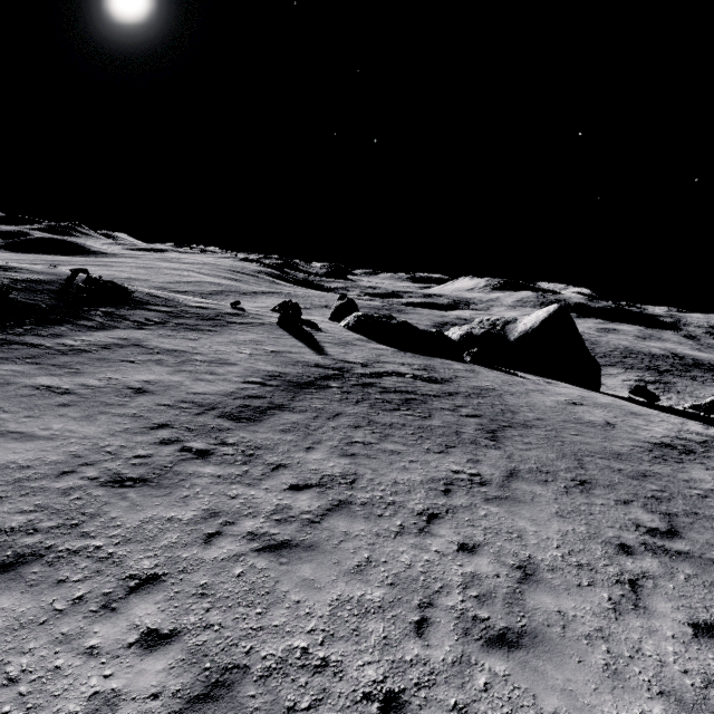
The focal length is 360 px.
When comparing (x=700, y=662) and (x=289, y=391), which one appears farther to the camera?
(x=289, y=391)

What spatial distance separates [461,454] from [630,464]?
644cm

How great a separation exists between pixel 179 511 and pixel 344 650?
4.35m

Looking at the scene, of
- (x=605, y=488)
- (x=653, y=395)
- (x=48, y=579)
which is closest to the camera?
(x=48, y=579)

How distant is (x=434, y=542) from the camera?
25.1 ft

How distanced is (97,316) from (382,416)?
18.1 meters

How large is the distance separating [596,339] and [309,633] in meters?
90.3

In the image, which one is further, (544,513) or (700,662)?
(544,513)

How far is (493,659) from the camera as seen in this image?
5.38 m

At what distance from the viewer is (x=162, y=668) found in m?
4.67

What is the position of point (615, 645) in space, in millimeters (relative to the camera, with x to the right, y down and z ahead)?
(4261, 4759, 5891)

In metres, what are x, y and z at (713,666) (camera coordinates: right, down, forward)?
(5.76, 5.00, 5.77)

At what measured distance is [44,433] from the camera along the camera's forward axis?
9602mm

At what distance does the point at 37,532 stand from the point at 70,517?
53cm

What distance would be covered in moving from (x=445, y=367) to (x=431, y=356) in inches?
173

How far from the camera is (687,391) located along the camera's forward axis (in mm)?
51406

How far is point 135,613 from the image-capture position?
532 centimetres

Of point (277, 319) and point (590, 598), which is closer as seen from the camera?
point (590, 598)

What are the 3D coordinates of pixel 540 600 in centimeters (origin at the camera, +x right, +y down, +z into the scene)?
(337, 447, 655)

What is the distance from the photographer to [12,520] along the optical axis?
668cm

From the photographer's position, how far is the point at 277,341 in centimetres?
2200

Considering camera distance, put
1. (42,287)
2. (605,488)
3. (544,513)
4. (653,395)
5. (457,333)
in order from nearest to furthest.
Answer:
(544,513)
(605,488)
(42,287)
(653,395)
(457,333)

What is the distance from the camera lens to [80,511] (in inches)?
281
